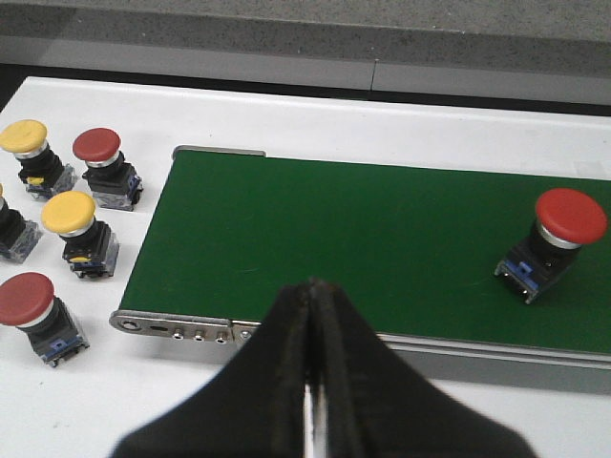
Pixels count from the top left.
Q: If you stood where the camera is, facing the same way, which way, right or left, would you turn your head to look straight at the yellow button at column 69, row 212?
A: left
Q: Cutting a strip off one side of this photo to lose the yellow button at column 69, row 212 but keep the red button at column 569, row 214, which side should I cut, right or left?
A: left
Q: When the gripper slides sideways to push the red button at column 569, row 214, which side of the gripper trails, right or left, from the camera's view?
A: left
